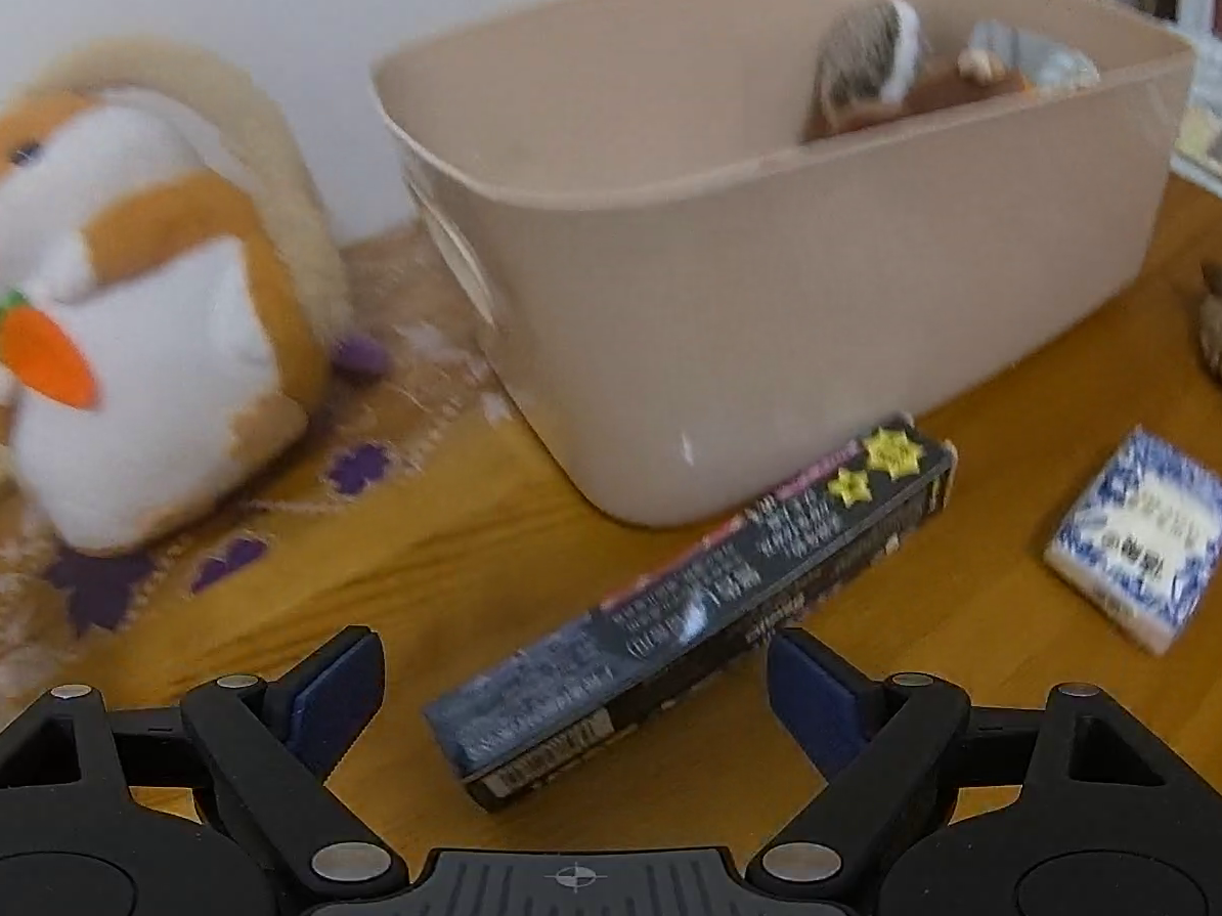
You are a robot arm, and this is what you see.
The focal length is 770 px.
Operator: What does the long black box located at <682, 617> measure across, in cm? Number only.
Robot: 2.9
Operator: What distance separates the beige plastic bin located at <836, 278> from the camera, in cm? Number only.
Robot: 17.0
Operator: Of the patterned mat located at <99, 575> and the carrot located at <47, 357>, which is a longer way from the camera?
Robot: patterned mat
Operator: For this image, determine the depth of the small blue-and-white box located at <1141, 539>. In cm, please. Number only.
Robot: 17.5
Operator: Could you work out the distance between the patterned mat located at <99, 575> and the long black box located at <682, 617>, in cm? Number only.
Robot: 23.4
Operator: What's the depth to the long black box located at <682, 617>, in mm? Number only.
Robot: 185
